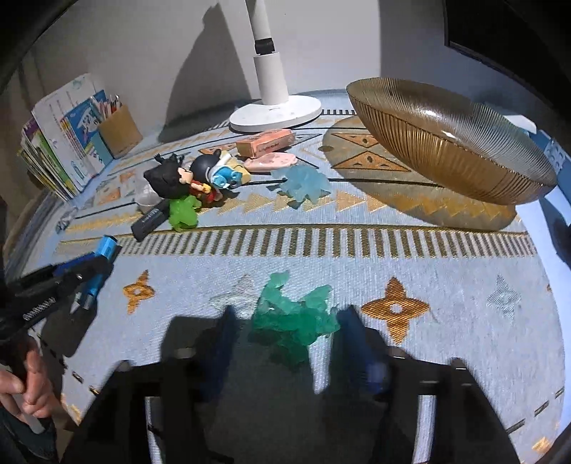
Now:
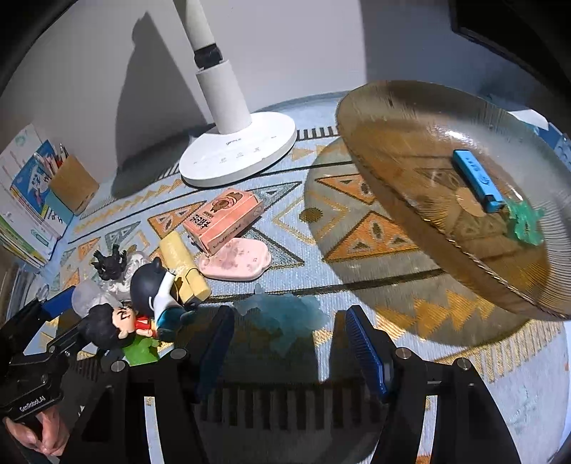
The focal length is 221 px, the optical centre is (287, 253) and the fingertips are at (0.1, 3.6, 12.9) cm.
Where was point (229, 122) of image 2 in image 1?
[272, 95]
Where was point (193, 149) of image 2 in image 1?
[241, 111]
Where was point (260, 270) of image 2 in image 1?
[289, 164]
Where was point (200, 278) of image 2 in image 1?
[244, 169]
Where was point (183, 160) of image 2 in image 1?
[233, 117]
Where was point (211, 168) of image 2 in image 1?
[256, 121]
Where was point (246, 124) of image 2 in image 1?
[284, 100]
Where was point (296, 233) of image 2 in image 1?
[314, 155]
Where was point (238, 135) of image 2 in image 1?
[278, 106]
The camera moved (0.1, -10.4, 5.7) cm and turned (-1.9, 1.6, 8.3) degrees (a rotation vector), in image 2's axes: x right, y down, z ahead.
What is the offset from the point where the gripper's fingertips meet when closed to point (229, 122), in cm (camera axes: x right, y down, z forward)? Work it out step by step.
Match in image 1: (272, 95)
Lens distortion: too large to triangulate
Depth ≈ 24.1 cm
Right of the camera ≈ -7.5 cm
Down from the camera ≈ -16.9 cm
From the fingertips = (right, down, depth) - fingertips = (-7.5, -16.9, 24.1) - (0.1, 3.6, 12.9) = (-7.6, -20.5, 11.2) cm
Between the fingers? no
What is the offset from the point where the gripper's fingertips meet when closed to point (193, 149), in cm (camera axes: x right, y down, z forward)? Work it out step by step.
Match in image 1: (241, 111)
Lens distortion: too large to triangulate
Depth ≈ 25.8 cm
Right of the camera ≈ -12.9 cm
Down from the camera ≈ -14.3 cm
From the fingertips = (right, down, depth) - fingertips = (-12.9, -14.3, 25.8) - (0.1, 3.6, 12.9) = (-13.0, -17.9, 12.9) cm
Between the fingers? no
